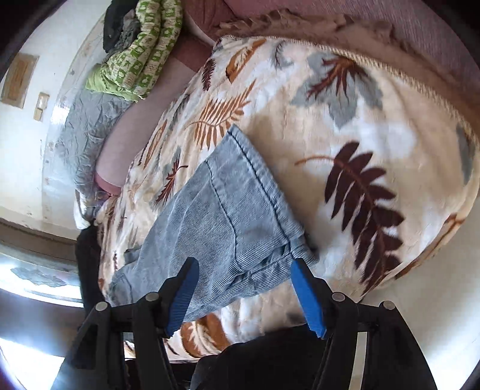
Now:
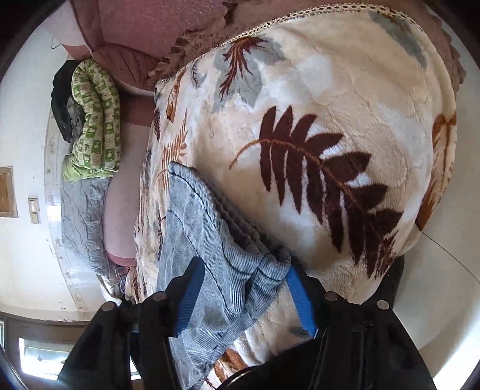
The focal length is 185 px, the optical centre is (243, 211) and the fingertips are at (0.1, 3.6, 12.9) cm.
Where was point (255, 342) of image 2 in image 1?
[249, 315]
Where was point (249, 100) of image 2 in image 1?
[336, 121]
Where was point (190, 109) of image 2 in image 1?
[259, 83]
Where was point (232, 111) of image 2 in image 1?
[316, 118]
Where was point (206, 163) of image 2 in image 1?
[267, 144]
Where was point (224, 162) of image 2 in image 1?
[291, 156]
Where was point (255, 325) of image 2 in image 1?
[256, 299]
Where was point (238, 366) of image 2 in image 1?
[213, 333]
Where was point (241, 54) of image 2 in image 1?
[344, 74]
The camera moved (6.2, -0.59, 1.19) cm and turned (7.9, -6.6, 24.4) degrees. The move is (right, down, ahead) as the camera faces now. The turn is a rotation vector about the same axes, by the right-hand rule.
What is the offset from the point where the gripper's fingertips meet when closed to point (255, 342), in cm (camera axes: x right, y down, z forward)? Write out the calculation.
Match in image 1: (249, 315)
Lens distortion: too large to triangulate
Depth ≈ 14.2 cm
Right of the camera ≈ 1.2 cm
Down from the camera ≈ 12.3 cm
From the fingertips = (right, down, depth) - fingertips = (1.2, 12.3, 14.2) - (0.1, 3.6, 12.9) = (1.1, 8.7, 1.3) cm
If I closed now, would that point be between the fingertips? no
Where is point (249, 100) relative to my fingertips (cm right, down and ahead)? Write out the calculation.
Match in image 1: (336, 121)
Lens distortion: too large to triangulate
Depth ≈ 13.8 cm
Right of the camera ≈ 0.5 cm
Down from the camera ≈ -9.5 cm
From the fingertips = (right, down, depth) - fingertips = (0.5, -9.5, 13.8) - (0.1, 3.6, 12.9) = (0.4, -13.1, 0.9) cm
If I closed now, would that point be between the fingertips? no
